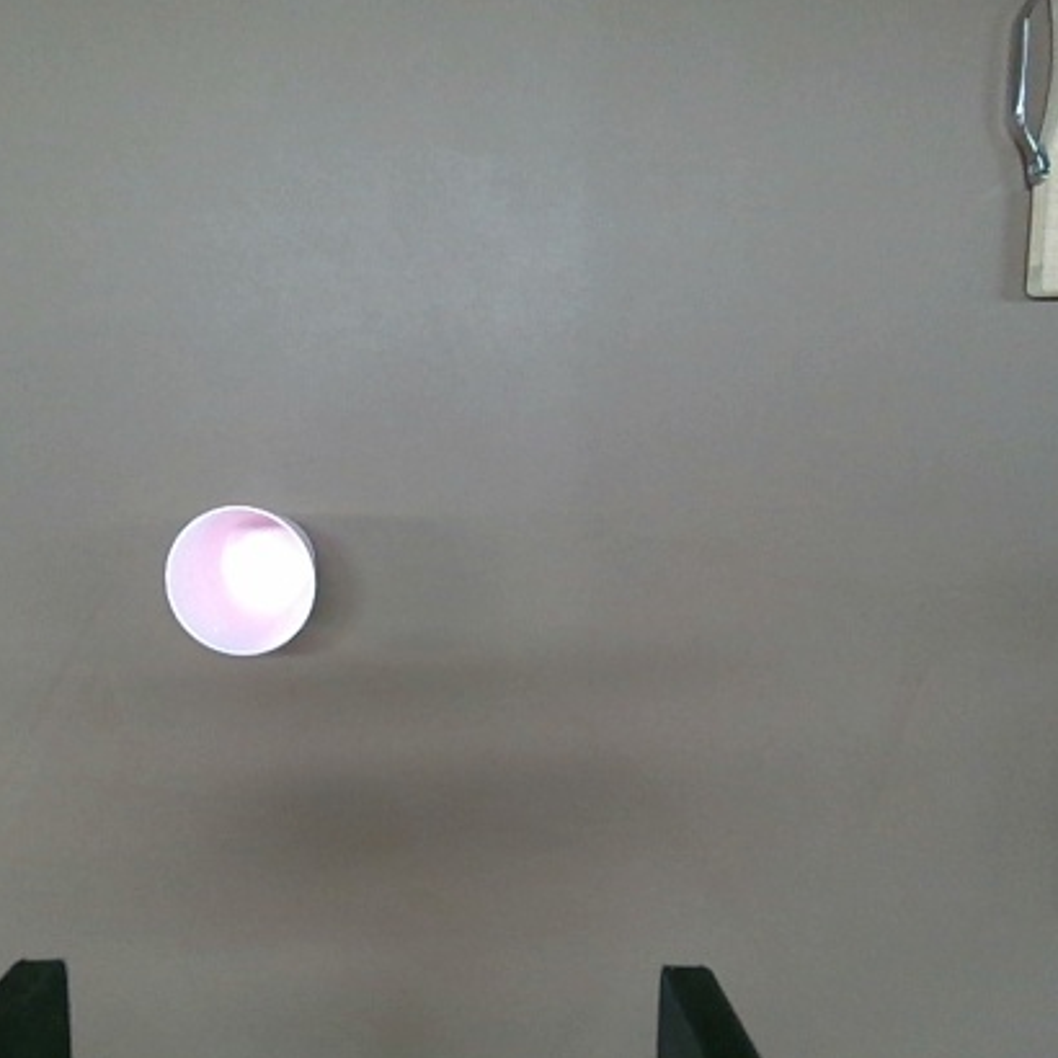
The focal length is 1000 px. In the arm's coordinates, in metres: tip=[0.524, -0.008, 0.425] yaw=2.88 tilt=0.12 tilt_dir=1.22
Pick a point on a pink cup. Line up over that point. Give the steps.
Pink cup: pixel (243, 561)
Going straight down, the gripper lands at: (421, 566)
Error right in the image ~ -0.101 m
Error up in the image ~ 0.007 m
Image right, in the arm's axes = (cos(yaw), sin(yaw)) = (cos(2.88), sin(2.88)) = (-0.966, 0.259)
Image up, in the arm's axes = (-sin(yaw), cos(yaw)) = (-0.259, -0.966)
Move = error right * image right + error up * image up = -0.101 * (-0.966, 0.259) + 0.007 * (-0.259, -0.966) = (0.096, -0.033) m
Goal = tip + move = (0.524, -0.008) + (0.096, -0.033) = (0.620, -0.041) m
Distance to move = sqrt(0.096**2 + (-0.033)**2) = 0.102 m
Lined up before the move (within 0.02 m)? 0.102 >= 0.02, so no
